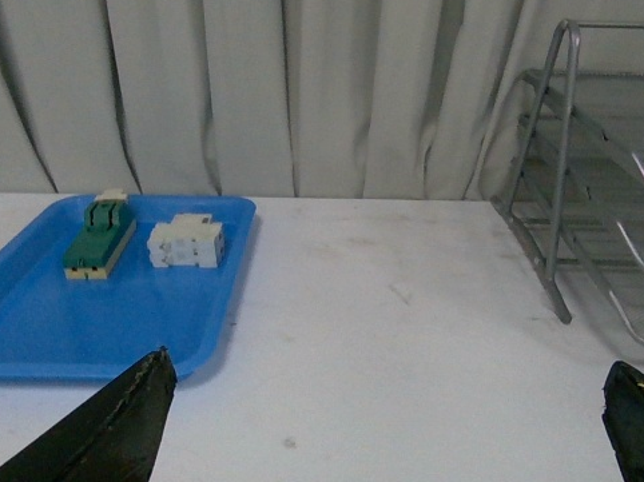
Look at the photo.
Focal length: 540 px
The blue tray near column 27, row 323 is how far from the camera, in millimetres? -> approximately 508 mm
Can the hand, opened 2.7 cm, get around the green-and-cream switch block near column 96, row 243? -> nope
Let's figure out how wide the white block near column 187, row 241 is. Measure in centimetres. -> approximately 8.0 cm
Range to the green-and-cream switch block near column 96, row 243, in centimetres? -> approximately 57.9 cm
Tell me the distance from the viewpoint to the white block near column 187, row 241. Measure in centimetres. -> approximately 57.6 cm
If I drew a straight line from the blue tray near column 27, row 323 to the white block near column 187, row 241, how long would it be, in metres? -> approximately 0.172 m
